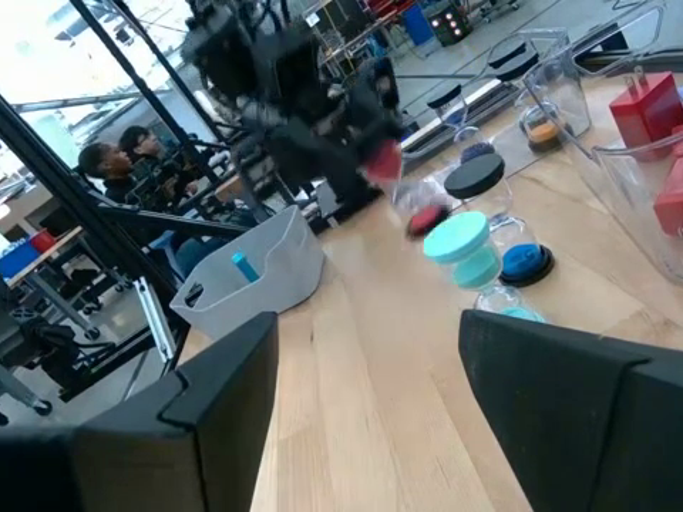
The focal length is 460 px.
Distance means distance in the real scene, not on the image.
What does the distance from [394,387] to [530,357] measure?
0.969ft

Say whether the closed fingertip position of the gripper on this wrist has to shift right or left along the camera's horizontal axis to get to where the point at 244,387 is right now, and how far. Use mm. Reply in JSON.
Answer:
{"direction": "left", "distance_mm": 25}

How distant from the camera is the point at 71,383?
78.9 centimetres

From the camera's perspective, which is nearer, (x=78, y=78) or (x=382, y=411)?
(x=382, y=411)

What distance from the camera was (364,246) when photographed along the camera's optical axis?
2.003 ft

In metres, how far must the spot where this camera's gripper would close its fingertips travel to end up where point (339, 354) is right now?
0.340

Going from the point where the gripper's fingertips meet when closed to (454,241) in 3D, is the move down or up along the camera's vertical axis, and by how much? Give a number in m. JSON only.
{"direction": "up", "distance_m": 0.028}

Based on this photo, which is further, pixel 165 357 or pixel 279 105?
pixel 165 357

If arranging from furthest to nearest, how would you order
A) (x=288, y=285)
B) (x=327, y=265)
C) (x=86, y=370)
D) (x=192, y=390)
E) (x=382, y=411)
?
(x=86, y=370)
(x=327, y=265)
(x=288, y=285)
(x=382, y=411)
(x=192, y=390)

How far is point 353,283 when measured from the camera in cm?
54.5

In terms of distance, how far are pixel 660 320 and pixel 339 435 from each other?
0.227 metres

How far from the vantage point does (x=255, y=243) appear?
675 mm

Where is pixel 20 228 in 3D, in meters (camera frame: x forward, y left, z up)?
(3.516, 2.492, 0.215)

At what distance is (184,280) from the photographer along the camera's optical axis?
0.685 metres

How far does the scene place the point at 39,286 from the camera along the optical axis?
10.791ft

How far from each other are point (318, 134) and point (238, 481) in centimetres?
35.2

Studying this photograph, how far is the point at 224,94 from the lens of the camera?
1.448ft

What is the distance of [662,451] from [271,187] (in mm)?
394

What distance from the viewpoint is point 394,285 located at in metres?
0.487

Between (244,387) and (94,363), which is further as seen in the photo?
(94,363)

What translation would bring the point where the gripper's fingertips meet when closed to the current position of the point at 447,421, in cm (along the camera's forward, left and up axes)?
(19.6, -6.1, -9.0)

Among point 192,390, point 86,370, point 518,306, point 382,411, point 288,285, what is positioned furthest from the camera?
point 86,370

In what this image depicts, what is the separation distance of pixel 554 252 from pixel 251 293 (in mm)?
343

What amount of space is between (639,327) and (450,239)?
124 millimetres

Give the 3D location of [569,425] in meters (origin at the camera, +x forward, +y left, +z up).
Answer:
(0.067, -0.033, -0.025)

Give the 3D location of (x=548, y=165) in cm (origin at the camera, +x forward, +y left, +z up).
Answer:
(50.1, -22.2, 9.7)

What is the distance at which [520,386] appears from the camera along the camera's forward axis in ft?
0.263
